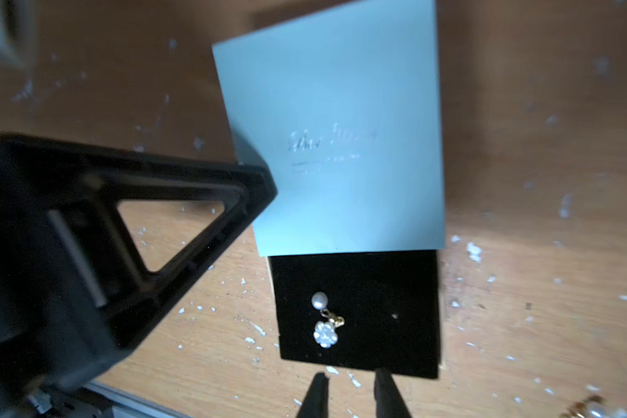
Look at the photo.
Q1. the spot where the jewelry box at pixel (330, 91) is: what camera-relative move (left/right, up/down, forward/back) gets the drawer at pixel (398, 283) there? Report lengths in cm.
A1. 3 centimetres left, 7 centimetres up and 2 centimetres back

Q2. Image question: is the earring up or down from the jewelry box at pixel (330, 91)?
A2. down

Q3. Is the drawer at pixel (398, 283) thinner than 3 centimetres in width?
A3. no

